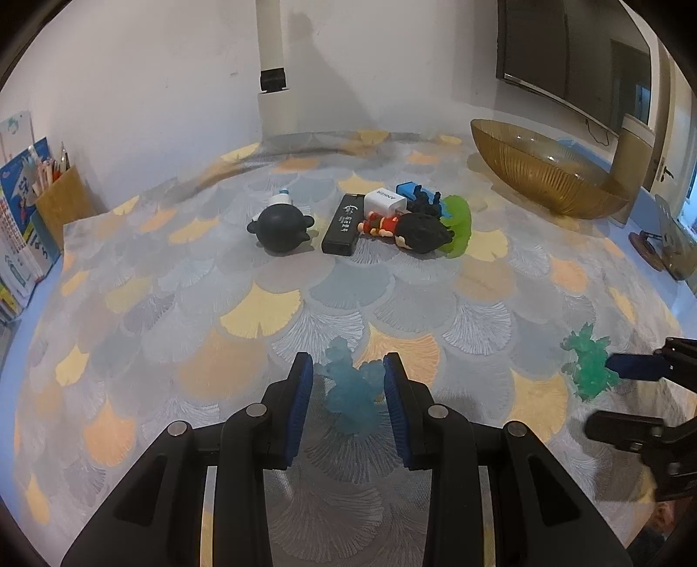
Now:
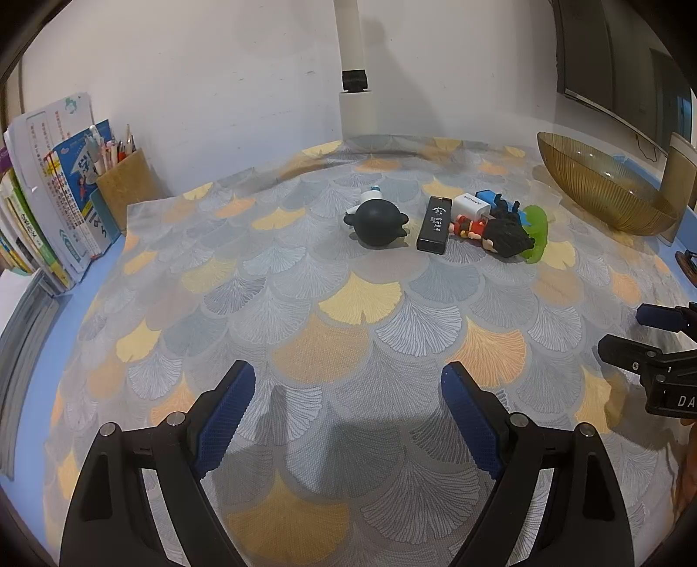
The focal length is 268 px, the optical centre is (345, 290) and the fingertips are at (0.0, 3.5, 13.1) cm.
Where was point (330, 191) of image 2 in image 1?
[244, 197]
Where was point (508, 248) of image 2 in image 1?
[422, 244]
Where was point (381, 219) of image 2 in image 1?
[283, 224]
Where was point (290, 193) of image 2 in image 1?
[207, 202]
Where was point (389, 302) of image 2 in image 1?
[287, 312]
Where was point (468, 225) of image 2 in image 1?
[378, 222]
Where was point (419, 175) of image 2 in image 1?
[336, 172]
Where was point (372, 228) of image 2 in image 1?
[274, 234]
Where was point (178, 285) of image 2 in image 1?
[102, 305]
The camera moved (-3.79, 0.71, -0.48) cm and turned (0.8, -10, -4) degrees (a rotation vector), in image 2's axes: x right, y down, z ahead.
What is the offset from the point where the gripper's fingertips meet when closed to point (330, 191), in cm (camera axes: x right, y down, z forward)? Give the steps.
In image 1: (244, 197)
Lens distortion: too large to triangulate
Depth ~ 27.6 cm
Right of the camera ~ -1.6 cm
Down from the camera ~ -10.7 cm
From the fingertips = (right, down, depth) - fingertips = (-1.6, -10.7, 27.6) - (0.0, 3.5, 13.1) = (-1.6, -14.2, 14.5) cm
If I closed now, would that point be between the fingertips? no
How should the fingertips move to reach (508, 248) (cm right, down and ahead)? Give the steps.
In image 1: (422, 244)
Lens distortion: too large to triangulate
Depth ~ 18.1 cm
Right of the camera ~ 12.8 cm
Down from the camera ~ -3.3 cm
From the fingertips = (right, down, depth) - fingertips = (12.8, -3.3, 18.1) - (0.0, 3.5, 13.1) = (12.8, -6.8, 5.0) cm
If I closed now, would that point be between the fingertips? no
